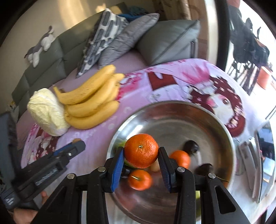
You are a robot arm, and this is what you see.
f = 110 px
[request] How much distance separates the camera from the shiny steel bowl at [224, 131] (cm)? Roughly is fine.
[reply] 15 centimetres.
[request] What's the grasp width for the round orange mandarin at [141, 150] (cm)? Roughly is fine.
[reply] 4 centimetres.
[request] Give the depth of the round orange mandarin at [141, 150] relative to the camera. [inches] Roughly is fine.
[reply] 4 inches.
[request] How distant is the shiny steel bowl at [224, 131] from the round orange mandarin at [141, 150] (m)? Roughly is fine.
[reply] 0.16 metres.
